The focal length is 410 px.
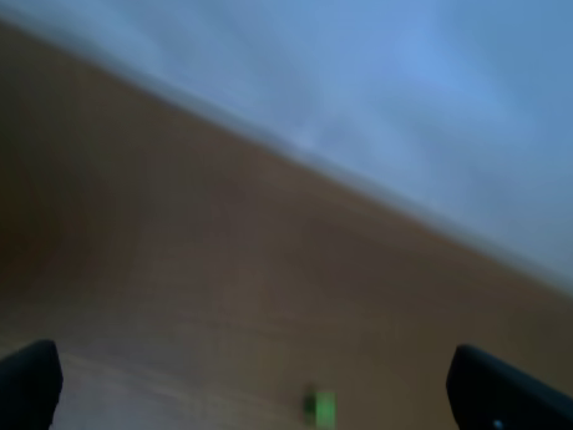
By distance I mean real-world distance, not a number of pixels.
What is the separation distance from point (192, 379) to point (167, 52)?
42.4cm

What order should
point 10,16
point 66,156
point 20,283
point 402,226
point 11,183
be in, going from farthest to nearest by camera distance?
point 402,226, point 10,16, point 66,156, point 11,183, point 20,283

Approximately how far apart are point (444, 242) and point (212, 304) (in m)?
0.472

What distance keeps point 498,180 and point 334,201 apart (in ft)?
0.869

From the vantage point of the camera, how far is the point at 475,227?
796 mm

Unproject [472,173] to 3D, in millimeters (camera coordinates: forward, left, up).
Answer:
(673, -295, 65)

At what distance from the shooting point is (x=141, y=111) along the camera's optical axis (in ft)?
1.792

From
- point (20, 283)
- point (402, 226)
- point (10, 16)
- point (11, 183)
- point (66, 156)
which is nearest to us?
point (20, 283)

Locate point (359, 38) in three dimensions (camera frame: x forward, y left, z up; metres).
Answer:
(0.498, -0.087, 0.214)

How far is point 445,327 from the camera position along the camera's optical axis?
26.54 inches

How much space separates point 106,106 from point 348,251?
0.407 m

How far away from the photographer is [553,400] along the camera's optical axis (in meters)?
0.071

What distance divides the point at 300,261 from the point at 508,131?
1.122 ft

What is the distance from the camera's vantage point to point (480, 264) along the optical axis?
793 millimetres

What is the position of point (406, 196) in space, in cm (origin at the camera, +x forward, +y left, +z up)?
(74.4, -21.2, 3.3)

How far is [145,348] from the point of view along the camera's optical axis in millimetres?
425

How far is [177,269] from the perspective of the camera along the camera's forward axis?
0.481 metres

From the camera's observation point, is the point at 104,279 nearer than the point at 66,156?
Yes

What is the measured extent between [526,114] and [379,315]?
0.339 meters

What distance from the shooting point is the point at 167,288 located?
0.465 metres

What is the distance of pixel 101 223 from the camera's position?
1.494 feet

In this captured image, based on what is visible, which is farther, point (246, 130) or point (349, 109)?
point (246, 130)
